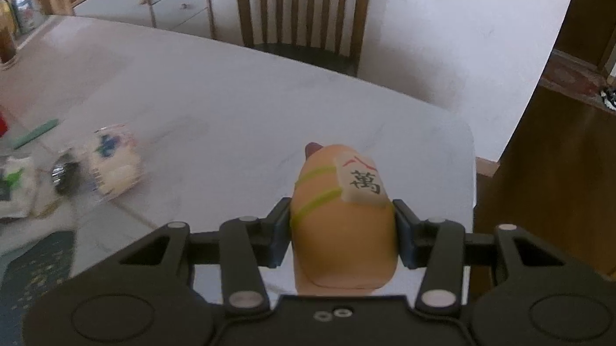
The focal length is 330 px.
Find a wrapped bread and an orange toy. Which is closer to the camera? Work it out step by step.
Wrapped bread: pixel (115, 165), depth ≈ 24.4 cm
Orange toy: pixel (344, 224), depth ≈ 10.7 cm
Compare the depths: 10.7 < 24.4
Closer to the camera: orange toy
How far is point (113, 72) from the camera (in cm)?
41.3
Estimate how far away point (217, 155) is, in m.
0.316
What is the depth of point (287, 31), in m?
1.090
